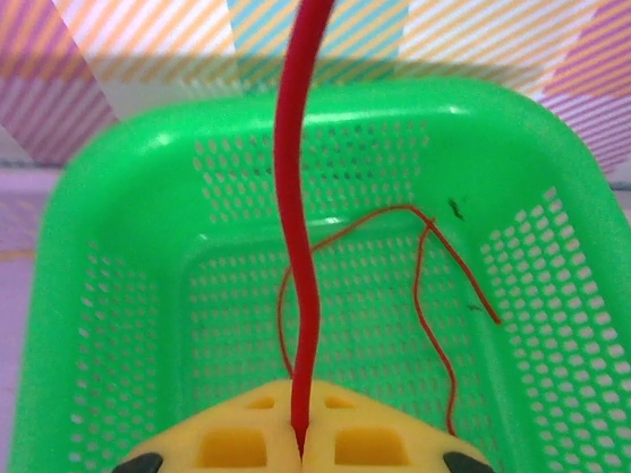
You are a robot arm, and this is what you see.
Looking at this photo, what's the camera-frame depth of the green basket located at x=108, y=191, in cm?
21.6
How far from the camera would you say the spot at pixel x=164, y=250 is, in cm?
27.2
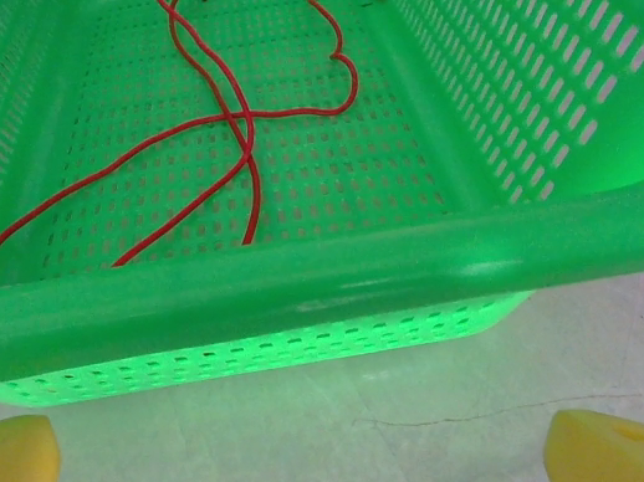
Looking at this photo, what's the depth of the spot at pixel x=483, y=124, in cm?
20.8
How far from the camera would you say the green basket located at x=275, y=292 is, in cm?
7.5
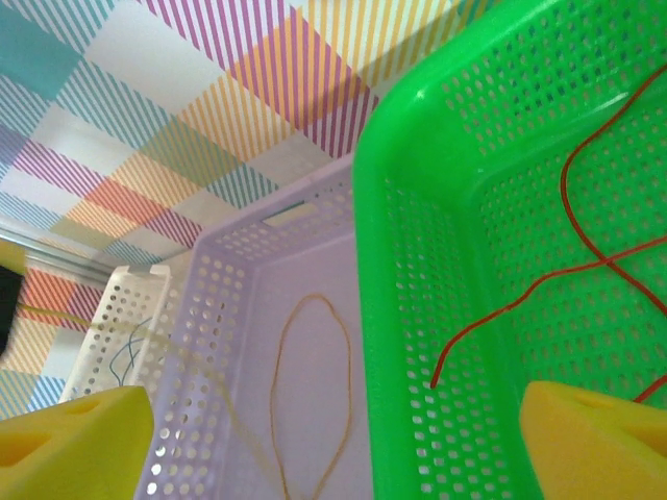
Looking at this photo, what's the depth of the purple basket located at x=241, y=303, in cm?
46.6
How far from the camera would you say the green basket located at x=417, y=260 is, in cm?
25.8
